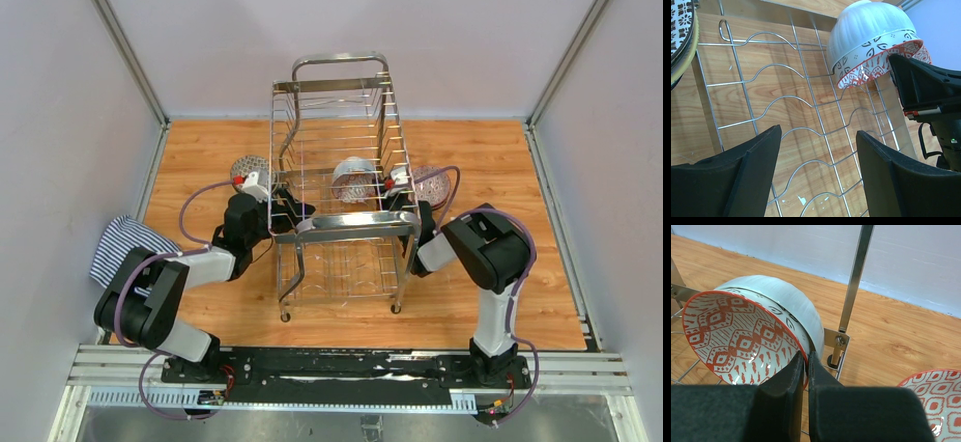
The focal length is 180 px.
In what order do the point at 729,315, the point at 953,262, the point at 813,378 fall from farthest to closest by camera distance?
1. the point at 953,262
2. the point at 729,315
3. the point at 813,378

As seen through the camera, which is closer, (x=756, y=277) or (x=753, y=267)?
(x=756, y=277)

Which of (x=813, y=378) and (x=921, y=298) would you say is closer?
(x=813, y=378)

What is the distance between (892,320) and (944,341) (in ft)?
0.328

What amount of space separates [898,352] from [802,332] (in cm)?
22.8

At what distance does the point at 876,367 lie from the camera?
0.274 metres

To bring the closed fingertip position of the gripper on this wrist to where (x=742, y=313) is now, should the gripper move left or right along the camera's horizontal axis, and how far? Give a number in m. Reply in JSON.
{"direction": "left", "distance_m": 0.062}

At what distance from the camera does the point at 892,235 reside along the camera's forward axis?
35.8 centimetres

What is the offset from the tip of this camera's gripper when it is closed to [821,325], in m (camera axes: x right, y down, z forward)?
(0.013, -0.026, 0.009)

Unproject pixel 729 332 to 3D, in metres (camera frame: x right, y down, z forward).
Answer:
(-0.086, 0.000, 0.177)

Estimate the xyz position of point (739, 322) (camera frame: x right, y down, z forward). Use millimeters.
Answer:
(-75, -10, 174)

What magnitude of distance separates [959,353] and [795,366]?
13.23 inches

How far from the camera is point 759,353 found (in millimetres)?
187

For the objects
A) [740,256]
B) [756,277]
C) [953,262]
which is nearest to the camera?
[756,277]

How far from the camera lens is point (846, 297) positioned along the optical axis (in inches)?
7.11

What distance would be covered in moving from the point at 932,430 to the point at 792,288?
0.194 metres

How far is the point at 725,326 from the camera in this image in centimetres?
17.3

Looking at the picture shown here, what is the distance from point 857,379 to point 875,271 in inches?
10.96

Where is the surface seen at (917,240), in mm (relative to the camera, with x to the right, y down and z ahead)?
(204, -182, 345)

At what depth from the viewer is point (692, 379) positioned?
23.5 cm

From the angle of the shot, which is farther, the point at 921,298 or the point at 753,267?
the point at 753,267

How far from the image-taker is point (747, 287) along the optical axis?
5.01 inches

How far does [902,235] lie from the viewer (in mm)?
350

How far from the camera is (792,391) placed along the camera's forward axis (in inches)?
2.71

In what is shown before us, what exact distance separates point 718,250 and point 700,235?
0.399 feet

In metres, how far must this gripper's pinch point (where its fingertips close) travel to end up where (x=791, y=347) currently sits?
0.030

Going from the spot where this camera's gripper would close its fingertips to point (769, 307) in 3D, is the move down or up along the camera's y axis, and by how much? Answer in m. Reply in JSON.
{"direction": "up", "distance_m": 0.037}
